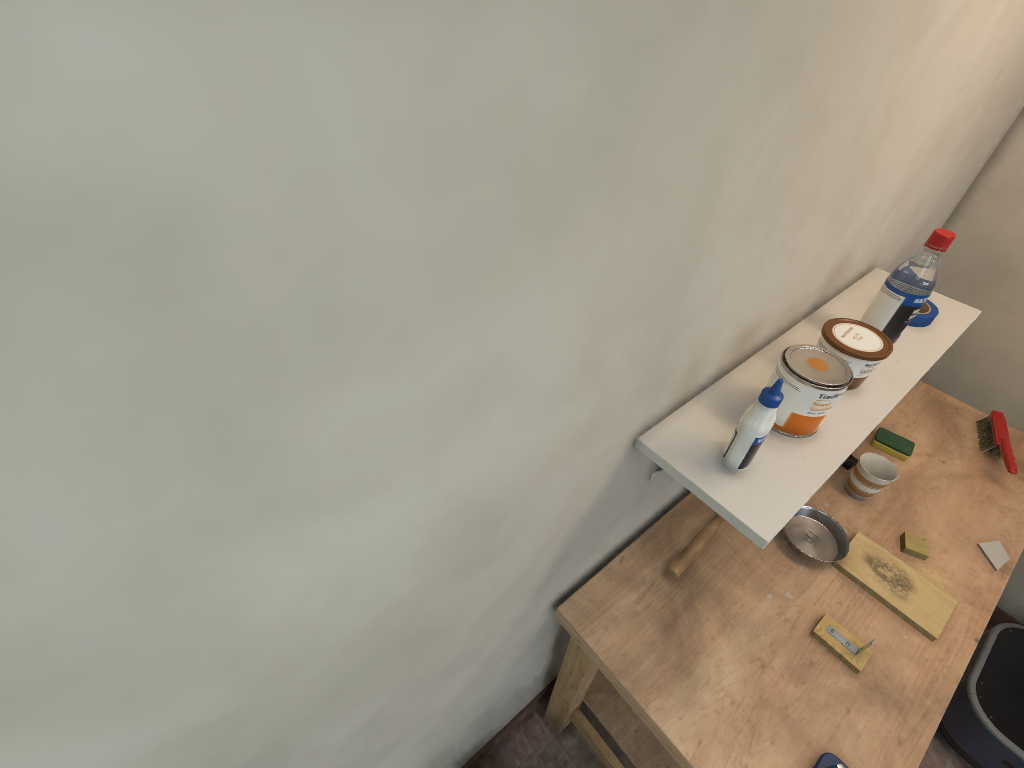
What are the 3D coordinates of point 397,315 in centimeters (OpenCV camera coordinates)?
(-8.1, -4.8, 35.0)

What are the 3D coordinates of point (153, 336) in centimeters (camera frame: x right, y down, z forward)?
(-18.4, -2.4, 25.4)

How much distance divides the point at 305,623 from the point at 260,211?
0.417 meters

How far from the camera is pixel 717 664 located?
1.010 m

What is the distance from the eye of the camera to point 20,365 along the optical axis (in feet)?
0.738

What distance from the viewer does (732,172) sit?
53.9 cm

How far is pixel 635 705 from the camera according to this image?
0.968 metres

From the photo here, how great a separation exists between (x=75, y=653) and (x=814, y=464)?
2.987ft

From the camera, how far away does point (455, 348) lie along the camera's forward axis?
0.409 meters

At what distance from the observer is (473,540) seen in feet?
2.110

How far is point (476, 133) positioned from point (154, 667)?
1.541 feet

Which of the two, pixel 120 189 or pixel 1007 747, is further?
pixel 1007 747

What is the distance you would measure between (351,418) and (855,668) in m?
1.168

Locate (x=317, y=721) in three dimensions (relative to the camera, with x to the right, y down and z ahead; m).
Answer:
(-0.255, 0.442, 0.648)

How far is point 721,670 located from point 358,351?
1.038 m

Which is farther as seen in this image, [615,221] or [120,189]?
[615,221]

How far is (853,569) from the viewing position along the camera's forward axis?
115.5cm

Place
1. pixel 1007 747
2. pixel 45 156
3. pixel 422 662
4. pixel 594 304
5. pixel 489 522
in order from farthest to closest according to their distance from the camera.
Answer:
pixel 1007 747, pixel 422 662, pixel 489 522, pixel 594 304, pixel 45 156

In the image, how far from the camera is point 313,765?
72.5 centimetres

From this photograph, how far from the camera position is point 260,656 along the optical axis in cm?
47.9

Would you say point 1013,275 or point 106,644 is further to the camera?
point 1013,275

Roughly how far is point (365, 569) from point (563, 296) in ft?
1.126

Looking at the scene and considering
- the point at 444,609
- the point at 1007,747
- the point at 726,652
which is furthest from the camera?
the point at 1007,747
